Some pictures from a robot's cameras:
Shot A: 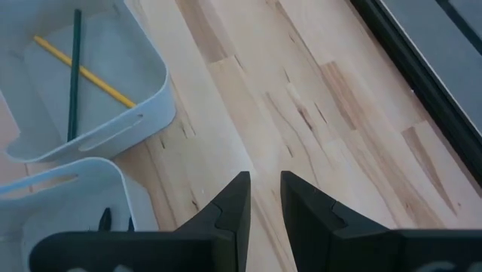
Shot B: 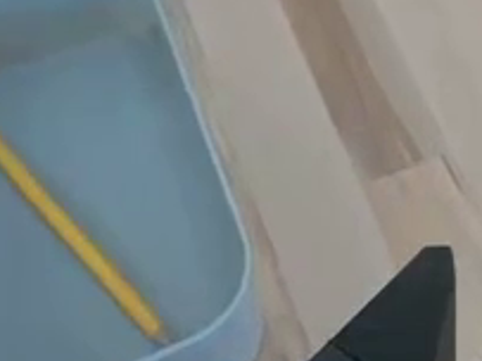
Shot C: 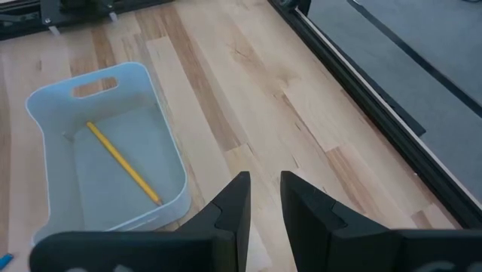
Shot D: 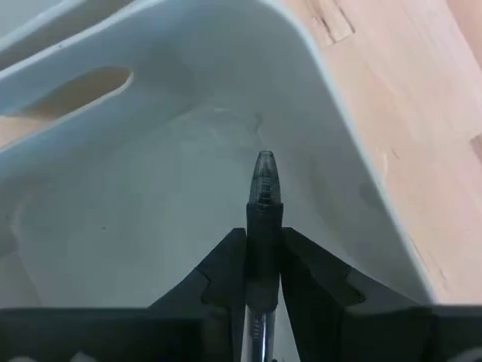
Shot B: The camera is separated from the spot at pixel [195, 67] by 38 centimeters.
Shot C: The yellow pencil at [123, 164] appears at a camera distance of 32 centimeters.
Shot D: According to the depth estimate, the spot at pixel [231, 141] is 15 centimeters from the camera.
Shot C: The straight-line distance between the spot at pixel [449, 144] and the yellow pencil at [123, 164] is 169 centimeters.
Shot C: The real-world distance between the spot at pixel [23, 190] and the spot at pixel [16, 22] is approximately 33 centimeters.
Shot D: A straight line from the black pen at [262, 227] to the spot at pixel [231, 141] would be 6 centimeters long.
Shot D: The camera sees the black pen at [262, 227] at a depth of 10 centimeters.
